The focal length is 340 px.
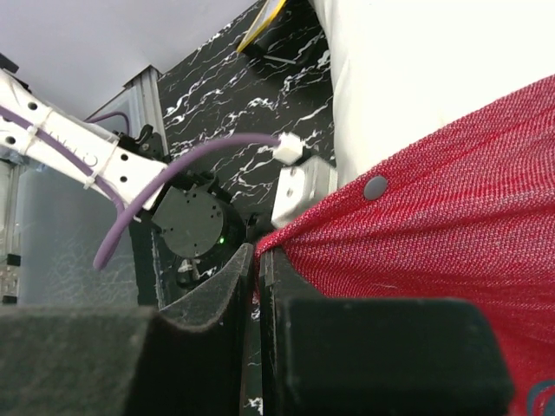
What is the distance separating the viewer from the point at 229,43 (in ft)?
2.359

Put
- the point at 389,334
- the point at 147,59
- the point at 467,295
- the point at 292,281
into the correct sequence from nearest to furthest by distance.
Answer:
the point at 389,334
the point at 292,281
the point at 467,295
the point at 147,59

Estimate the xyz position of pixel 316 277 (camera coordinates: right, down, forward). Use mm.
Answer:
(17, 30, 156)

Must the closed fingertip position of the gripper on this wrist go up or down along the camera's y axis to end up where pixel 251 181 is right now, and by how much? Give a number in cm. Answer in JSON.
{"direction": "up", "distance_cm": 6.7}

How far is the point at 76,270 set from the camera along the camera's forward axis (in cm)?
72.5

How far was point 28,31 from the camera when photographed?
0.689 metres

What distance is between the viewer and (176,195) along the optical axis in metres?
0.315

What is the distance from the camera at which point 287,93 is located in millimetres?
600

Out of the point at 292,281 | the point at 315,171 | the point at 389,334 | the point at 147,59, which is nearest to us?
the point at 389,334

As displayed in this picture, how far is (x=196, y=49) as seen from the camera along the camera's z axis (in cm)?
76.8

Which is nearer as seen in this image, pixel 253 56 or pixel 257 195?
pixel 257 195

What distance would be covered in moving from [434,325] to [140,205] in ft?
1.063

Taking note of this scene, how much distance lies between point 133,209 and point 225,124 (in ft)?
1.222

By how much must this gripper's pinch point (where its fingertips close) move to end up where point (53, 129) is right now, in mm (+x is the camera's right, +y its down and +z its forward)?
(-197, -91, 159)

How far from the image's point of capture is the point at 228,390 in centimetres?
7.9

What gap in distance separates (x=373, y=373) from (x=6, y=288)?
1.038 m

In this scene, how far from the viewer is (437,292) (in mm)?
152

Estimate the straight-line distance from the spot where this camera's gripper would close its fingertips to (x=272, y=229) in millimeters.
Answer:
188

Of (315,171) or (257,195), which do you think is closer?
(315,171)

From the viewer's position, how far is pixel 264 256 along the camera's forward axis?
0.441 ft

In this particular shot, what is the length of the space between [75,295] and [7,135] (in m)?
0.506

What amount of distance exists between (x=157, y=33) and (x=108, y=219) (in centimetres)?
43.0

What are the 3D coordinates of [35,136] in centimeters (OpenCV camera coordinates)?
(-21.8, -6.7, 30.3)

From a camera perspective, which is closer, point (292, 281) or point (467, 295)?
point (292, 281)

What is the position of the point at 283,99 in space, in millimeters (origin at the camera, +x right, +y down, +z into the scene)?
(9, -197, 601)

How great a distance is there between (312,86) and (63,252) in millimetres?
654

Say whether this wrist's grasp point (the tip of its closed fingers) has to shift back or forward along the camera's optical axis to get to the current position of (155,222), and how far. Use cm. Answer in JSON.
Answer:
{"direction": "forward", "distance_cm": 17.9}
